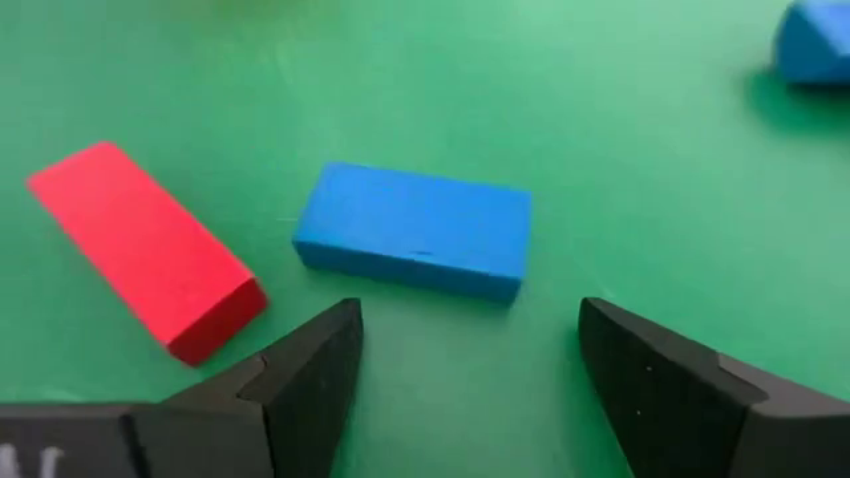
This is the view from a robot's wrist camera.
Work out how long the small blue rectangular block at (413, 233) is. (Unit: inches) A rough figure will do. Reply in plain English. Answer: Tip to tip, the small blue rectangular block at (413, 233) measures about 2 inches.
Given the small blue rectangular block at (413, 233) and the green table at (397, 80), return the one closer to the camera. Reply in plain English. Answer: Of the small blue rectangular block at (413, 233) and the green table at (397, 80), the lower depth value goes to the small blue rectangular block.
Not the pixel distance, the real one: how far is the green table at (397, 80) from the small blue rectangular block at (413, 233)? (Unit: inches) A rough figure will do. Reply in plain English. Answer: The green table at (397, 80) and the small blue rectangular block at (413, 233) are 4 inches apart.
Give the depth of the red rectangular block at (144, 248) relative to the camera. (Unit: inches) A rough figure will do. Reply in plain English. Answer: Relative to the camera, the red rectangular block at (144, 248) sits at a depth of 4 inches.
